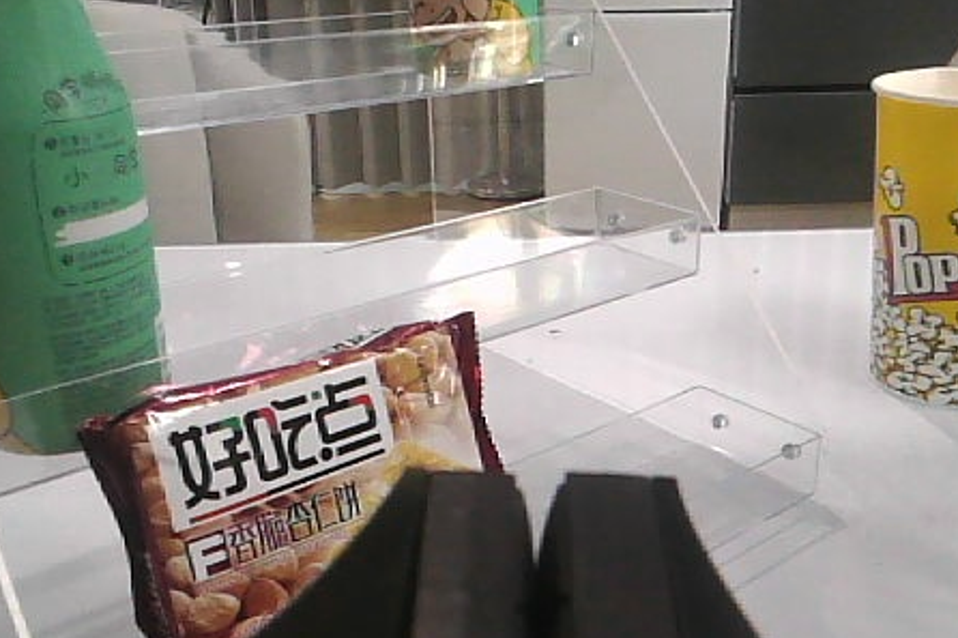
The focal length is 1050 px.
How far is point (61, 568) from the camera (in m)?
0.466
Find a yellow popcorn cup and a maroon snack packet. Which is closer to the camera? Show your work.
Yellow popcorn cup: pixel (941, 261), depth ≈ 57.1 cm
Maroon snack packet: pixel (241, 480), depth ≈ 33.4 cm
Compare the depths: 33.4 < 57.1
Answer: maroon snack packet
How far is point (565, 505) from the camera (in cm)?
10.6
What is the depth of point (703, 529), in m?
0.488
